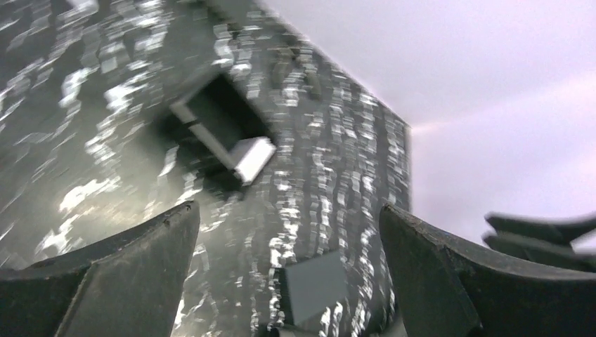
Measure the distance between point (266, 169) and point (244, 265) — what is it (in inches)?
6.93

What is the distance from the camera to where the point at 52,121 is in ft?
1.17

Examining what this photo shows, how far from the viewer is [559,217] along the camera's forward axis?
0.71 m

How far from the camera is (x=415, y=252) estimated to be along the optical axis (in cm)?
10.5

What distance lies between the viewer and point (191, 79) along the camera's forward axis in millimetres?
495

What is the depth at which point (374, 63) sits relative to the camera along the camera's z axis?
80.9cm

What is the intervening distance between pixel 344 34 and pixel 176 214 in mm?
721

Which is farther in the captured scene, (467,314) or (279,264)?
(279,264)

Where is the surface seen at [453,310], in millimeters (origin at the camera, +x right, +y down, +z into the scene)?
(43, 37, 81)

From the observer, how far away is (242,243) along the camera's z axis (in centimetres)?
50.9

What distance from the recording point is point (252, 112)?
50.7cm

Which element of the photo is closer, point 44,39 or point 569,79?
point 44,39

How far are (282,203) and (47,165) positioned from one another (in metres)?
0.36

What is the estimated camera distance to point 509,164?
2.683ft

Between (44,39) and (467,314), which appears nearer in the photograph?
(467,314)

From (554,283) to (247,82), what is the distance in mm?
574

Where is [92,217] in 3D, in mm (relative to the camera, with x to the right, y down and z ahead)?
(-244, 57, 367)

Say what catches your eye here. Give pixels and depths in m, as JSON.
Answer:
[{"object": "wall", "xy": [493, 84], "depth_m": 0.818}, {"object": "marbled table", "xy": [83, 91], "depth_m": 0.384}]
